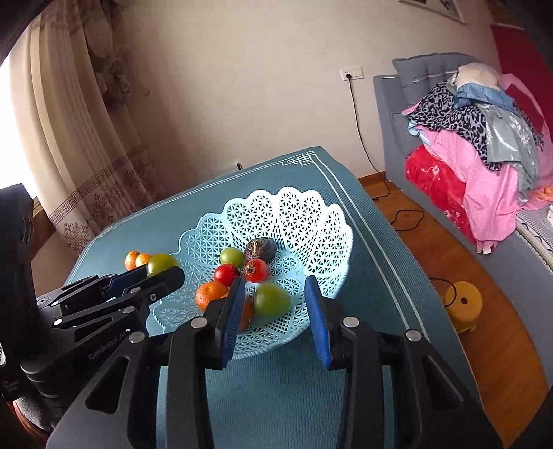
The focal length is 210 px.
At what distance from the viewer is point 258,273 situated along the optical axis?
0.221 metres

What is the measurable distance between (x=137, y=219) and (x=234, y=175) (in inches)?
12.46

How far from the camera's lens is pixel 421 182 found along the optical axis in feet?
3.600

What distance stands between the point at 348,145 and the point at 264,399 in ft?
5.289

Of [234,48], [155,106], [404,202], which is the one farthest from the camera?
[404,202]

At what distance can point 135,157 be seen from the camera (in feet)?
3.759

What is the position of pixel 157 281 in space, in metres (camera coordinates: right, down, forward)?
(-0.083, 0.038, 0.132)

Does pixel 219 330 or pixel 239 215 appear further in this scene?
pixel 239 215

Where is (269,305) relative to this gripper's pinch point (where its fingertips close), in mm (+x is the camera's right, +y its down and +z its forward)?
(-6, 31, 47)

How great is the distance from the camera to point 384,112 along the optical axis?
1.220 meters

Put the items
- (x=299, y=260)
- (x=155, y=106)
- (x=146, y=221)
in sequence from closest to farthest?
(x=299, y=260) → (x=146, y=221) → (x=155, y=106)

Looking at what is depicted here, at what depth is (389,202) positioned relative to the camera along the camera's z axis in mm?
1378

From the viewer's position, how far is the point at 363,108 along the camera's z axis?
4.194ft

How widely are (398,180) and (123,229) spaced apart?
170.1 centimetres

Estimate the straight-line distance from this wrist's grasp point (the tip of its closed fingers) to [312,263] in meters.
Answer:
0.100

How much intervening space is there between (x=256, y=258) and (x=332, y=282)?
0.098m

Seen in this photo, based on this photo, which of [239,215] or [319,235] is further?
[239,215]

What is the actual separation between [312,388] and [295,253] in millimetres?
152

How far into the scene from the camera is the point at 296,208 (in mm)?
258

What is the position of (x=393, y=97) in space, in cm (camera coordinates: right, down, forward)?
(84.0, -92.4, 112.1)

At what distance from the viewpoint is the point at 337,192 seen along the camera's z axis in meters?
0.329

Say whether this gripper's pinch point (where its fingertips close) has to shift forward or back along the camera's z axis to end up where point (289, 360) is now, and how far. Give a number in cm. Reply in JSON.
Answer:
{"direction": "forward", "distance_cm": 3.0}

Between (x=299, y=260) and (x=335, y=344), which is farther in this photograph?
(x=299, y=260)

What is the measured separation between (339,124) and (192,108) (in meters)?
1.017

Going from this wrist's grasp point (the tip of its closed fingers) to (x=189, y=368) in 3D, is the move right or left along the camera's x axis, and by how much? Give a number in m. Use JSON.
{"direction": "left", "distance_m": 0.027}

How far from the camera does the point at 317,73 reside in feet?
3.684

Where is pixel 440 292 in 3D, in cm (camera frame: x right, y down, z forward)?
(80.6, 31.0, 76.1)
